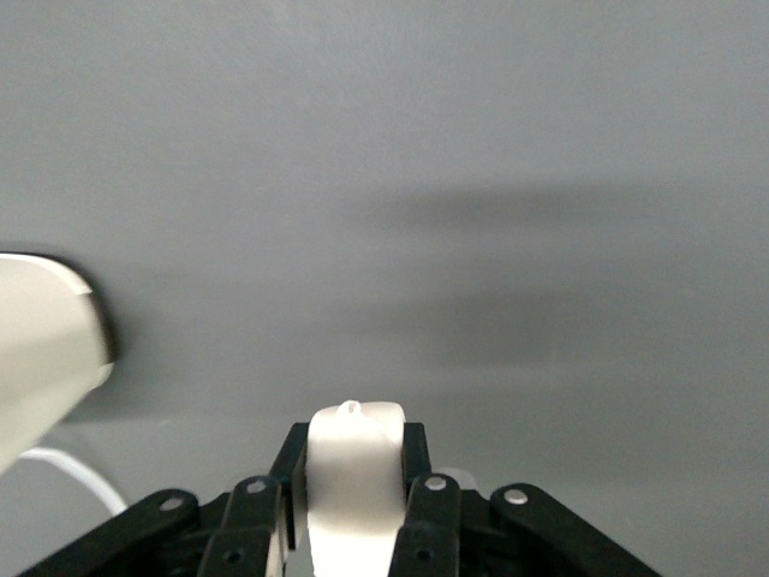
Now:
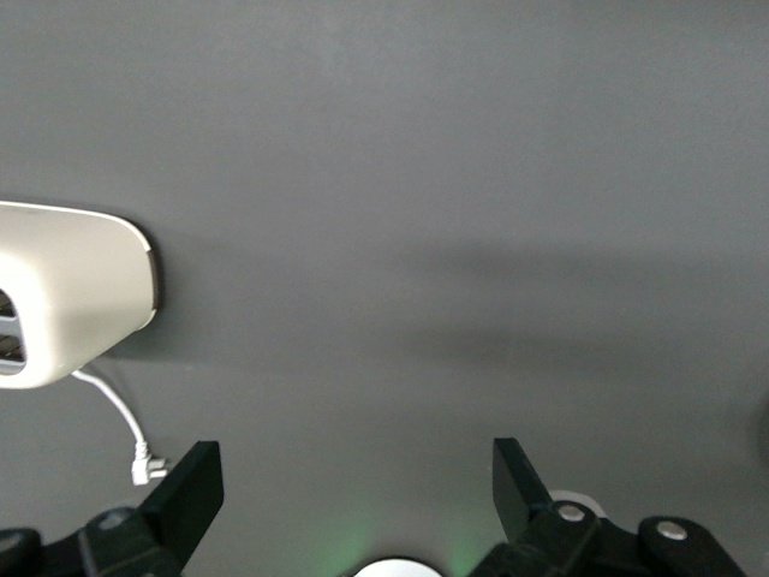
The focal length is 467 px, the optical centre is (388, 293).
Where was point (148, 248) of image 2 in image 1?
[86, 290]
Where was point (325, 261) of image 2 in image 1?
[313, 278]
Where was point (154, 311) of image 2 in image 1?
[110, 365]
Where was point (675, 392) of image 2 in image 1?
[755, 380]
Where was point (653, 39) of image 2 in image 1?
out of view
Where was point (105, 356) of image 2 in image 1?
[63, 425]
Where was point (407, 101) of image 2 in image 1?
[395, 58]
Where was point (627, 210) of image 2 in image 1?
[691, 169]
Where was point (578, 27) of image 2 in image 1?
out of view
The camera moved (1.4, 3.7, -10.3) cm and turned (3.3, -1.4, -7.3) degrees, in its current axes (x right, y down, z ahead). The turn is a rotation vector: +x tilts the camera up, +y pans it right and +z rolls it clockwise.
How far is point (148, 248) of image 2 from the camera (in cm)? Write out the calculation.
In image 1: (86, 290)
Lens distortion: small
With the camera's turn undone = (86, 290) rotated by (-3.3, 1.4, 7.3) degrees = (103, 280)
Disparity in x = 103 - 148 = -45 px
Pixels from centre = 103 - 388 = -285 px
Depth = (focal length × move right - pixels from centre × move ahead) / disparity = (467 × 1.4 - (-285) × (-10.3)) / (-45) = (653.8 - 2935.5) / (-45) = -2281.7 / (-45) = 50.7 cm
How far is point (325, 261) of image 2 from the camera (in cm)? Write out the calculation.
In image 1: (313, 278)
Lens distortion: small
With the camera's turn undone = (313, 278) rotated by (-3.3, 1.4, 7.3) degrees = (325, 296)
Disparity in y = 296 - 261 = 35 px
Pixels from centre = 296 - 293 = 3 px
Depth = (focal length × move down - pixels from centre × move ahead) / disparity = (467 × 3.7 - 3 × (-10.3)) / 35 = (1727.9 - (-30.9)) / 35 = 1758.8 / 35 = 50.3 cm
